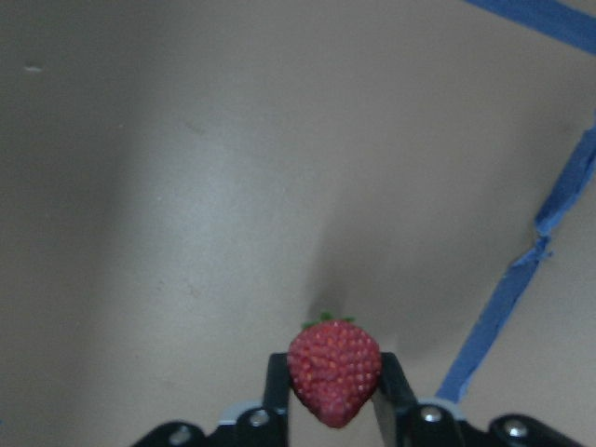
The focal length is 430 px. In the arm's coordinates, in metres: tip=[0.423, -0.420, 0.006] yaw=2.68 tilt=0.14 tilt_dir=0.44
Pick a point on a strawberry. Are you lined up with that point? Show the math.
Strawberry: pixel (333, 358)
Spot straight below the gripper: (332, 380)
Error right in the picture ≈ 0.000 m
Error up in the picture ≈ 0.021 m
Picture right, in the arm's axes = (cos(yaw), sin(yaw)) = (cos(2.68), sin(2.68)) = (-0.895, 0.445)
Picture up, in the arm's axes = (-sin(yaw), cos(yaw)) = (-0.445, -0.895)
Move = error right × picture right + error up × picture up = 0.000 × (-0.895, 0.445) + 0.021 × (-0.445, -0.895) = (-0.009, -0.019) m
New position = tip + move = (0.423, -0.420) + (-0.009, -0.019) = (0.414, -0.439) m
Distance to move = √((-0.009)² + (-0.019)²) = 0.021 m
Lined up (within 0.02 m)? 0.021 ≥ 0.02, so no
